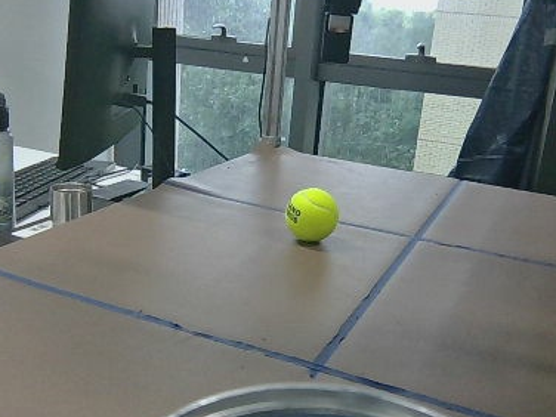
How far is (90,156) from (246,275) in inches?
17.35

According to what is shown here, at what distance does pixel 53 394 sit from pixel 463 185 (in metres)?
0.938

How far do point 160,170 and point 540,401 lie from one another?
849 mm

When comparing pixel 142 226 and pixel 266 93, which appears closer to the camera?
pixel 142 226

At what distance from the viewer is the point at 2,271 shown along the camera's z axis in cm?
70.6

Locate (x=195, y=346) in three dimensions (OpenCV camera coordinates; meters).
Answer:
(-0.071, 0.119, 0.590)

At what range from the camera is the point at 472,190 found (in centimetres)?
123.5

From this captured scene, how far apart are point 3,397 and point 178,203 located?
1.742 ft

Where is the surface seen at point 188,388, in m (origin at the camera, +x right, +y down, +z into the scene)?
(-0.069, 0.138, 0.524)

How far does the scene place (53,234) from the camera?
2.717 ft

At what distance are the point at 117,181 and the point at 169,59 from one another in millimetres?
338

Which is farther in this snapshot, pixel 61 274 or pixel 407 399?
pixel 61 274

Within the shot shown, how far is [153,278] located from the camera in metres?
0.724

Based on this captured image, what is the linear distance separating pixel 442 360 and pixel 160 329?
25.2 cm

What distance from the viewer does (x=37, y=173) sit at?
1.378 meters

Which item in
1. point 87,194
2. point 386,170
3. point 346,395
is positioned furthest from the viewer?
point 386,170

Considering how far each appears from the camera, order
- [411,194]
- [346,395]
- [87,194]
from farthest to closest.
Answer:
[411,194], [87,194], [346,395]

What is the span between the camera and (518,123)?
230.1cm

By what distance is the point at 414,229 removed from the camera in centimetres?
97.0

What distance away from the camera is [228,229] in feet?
2.948

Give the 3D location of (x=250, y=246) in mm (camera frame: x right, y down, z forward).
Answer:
(-34, 47, 849)

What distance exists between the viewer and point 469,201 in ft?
3.778

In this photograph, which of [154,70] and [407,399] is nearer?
[407,399]
